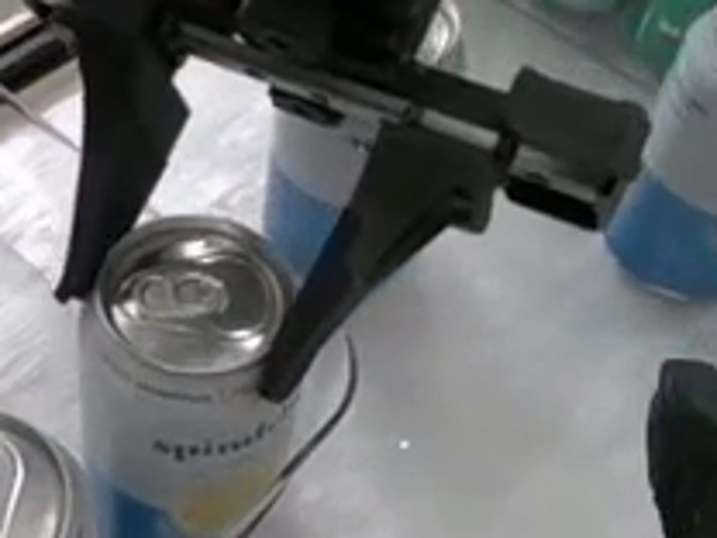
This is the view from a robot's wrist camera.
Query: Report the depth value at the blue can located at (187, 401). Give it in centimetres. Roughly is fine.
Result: 29 centimetres
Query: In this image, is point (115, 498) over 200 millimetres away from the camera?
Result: yep
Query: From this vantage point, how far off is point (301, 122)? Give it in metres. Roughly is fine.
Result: 0.41 metres
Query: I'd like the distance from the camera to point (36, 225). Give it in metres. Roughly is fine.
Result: 0.48 metres
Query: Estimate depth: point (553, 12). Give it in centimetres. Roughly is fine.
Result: 59 centimetres
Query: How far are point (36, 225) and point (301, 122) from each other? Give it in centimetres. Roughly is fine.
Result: 15 centimetres
